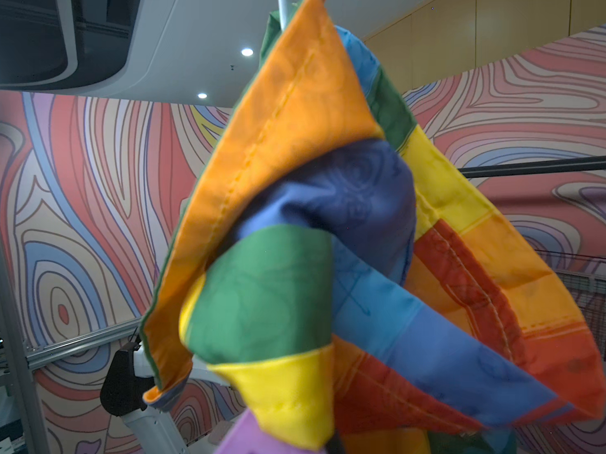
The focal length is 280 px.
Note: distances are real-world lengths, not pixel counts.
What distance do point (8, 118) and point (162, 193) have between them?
331mm

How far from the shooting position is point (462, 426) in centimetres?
8.3

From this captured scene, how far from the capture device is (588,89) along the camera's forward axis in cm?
60.7

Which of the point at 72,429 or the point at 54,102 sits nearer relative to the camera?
the point at 54,102

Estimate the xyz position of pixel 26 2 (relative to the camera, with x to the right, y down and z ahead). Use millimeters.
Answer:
(-2108, -1597, 2007)

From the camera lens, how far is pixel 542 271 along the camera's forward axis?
0.433 feet

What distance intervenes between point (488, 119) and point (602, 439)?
29.47 inches

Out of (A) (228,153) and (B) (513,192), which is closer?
(A) (228,153)

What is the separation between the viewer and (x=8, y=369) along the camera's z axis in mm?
590

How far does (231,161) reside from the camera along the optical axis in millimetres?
74

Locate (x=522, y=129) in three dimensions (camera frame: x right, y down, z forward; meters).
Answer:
(0.535, -0.223, 0.700)

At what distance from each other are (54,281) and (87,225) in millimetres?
138

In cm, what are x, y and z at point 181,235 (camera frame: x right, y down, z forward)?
(-3.5, 0.2, 7.8)

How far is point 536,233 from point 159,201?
979mm

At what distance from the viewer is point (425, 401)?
8.4 centimetres

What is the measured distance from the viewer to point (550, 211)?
680 millimetres

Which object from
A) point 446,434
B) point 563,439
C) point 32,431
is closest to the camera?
point 446,434

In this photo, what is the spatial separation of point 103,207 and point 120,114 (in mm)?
222

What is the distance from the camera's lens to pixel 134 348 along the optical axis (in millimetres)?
475

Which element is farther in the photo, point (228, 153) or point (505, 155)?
point (505, 155)

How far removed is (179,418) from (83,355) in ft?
2.68

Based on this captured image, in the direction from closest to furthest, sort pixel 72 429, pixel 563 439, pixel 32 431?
1. pixel 32 431
2. pixel 72 429
3. pixel 563 439

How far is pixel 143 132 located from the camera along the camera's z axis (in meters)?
0.71
